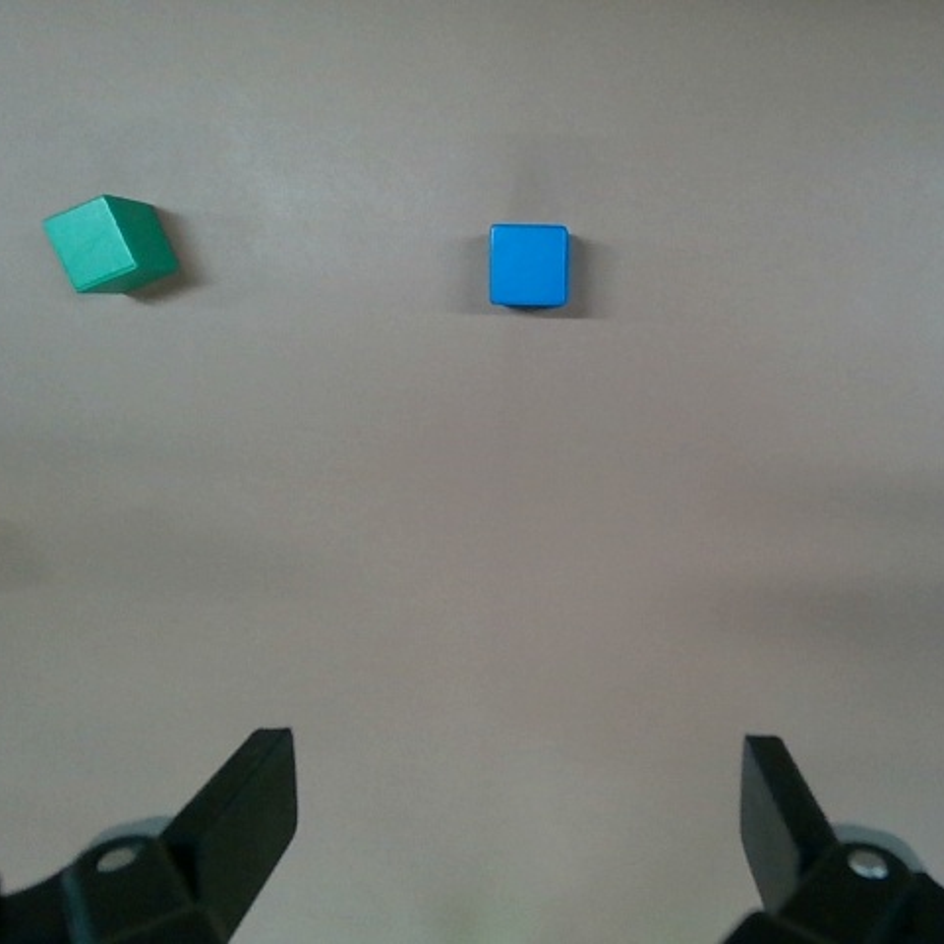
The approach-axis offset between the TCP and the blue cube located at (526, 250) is 33.3 cm.
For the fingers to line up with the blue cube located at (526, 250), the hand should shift 1.8 cm to the left.
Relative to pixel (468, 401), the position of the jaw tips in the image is lower.
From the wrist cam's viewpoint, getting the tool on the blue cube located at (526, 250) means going up.
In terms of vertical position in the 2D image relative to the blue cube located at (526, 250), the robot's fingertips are further down.
